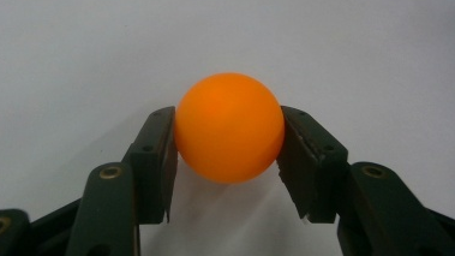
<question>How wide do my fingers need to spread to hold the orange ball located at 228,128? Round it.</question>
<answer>0.03 metres</answer>
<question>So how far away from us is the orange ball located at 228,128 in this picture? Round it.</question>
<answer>0.07 metres</answer>
